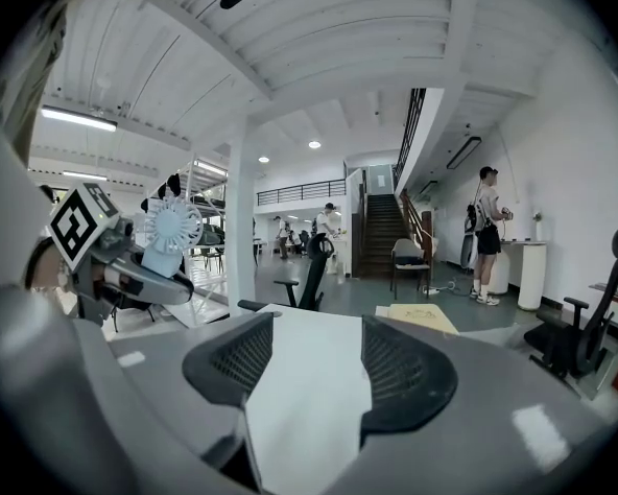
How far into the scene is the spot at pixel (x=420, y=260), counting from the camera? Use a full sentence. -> In this image, the depth of the spot at pixel (x=420, y=260) is roughly 193.6 centimetres.
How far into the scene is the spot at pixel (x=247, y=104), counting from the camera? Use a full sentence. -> In this image, the depth of the spot at pixel (x=247, y=104) is roughly 151.6 centimetres.
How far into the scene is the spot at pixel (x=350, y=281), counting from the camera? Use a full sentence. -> In this image, the depth of the spot at pixel (x=350, y=281) is roughly 293.8 centimetres.
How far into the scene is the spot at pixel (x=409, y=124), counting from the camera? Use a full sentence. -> In this image, the depth of the spot at pixel (x=409, y=124) is roughly 256.4 centimetres.
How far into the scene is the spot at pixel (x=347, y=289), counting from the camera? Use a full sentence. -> In this image, the depth of the spot at pixel (x=347, y=289) is roughly 251.0 centimetres.
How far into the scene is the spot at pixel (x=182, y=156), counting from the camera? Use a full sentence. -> In this image, the depth of the spot at pixel (x=182, y=156) is roughly 229.8 centimetres.
